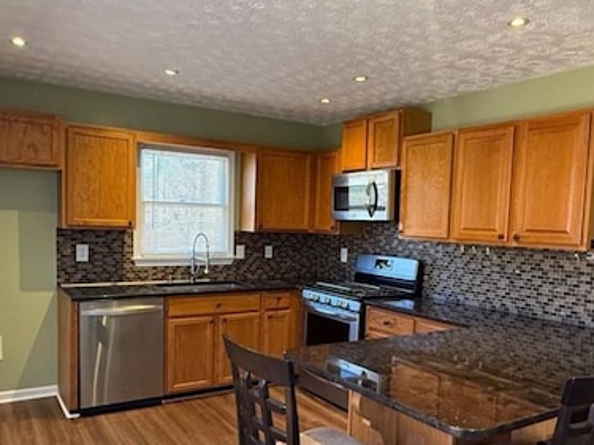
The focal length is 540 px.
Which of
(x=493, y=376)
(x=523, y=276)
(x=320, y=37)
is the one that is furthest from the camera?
(x=523, y=276)

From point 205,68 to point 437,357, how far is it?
7.67ft

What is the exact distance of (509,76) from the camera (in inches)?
140

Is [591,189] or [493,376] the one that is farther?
[591,189]

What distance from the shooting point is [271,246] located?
5.21 meters

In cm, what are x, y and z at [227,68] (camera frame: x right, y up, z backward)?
(-45, 98, -355)

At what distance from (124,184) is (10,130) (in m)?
0.83

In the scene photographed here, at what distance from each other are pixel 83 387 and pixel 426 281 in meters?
2.70

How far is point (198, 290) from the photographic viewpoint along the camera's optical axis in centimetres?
418

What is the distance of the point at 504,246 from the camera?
360cm

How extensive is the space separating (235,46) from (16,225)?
86.5 inches

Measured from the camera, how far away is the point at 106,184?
409 centimetres

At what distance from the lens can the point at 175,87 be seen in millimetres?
4086

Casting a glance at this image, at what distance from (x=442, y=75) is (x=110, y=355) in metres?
2.96

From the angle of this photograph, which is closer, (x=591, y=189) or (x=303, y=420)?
(x=591, y=189)

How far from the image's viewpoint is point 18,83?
3.97 metres

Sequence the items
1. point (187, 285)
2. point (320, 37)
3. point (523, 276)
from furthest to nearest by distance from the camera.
point (187, 285) → point (523, 276) → point (320, 37)

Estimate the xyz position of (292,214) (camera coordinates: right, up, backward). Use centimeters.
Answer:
(-4, 6, -500)

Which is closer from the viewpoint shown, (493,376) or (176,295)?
(493,376)

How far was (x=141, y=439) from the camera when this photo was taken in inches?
134

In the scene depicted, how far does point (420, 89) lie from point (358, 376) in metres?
2.57

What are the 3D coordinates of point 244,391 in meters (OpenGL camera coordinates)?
(-0.18, -0.58, -1.80)

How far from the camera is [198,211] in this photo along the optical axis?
16.0 feet
